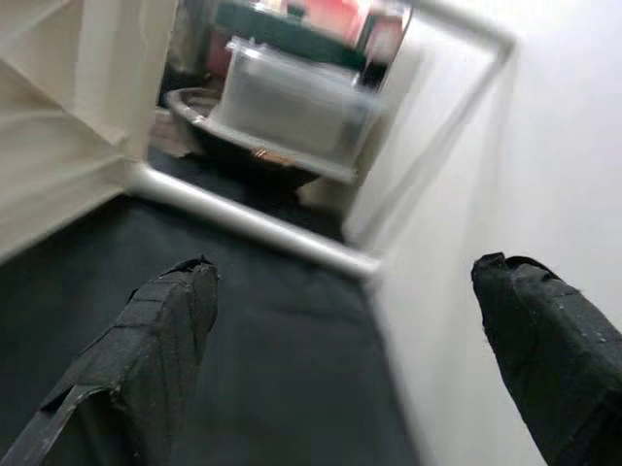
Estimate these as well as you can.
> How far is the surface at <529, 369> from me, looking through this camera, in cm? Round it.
8 centimetres
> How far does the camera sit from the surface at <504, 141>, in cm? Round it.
40 centimetres
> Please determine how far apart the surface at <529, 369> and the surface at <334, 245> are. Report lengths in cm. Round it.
61 centimetres
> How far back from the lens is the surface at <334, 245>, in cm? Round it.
69 centimetres
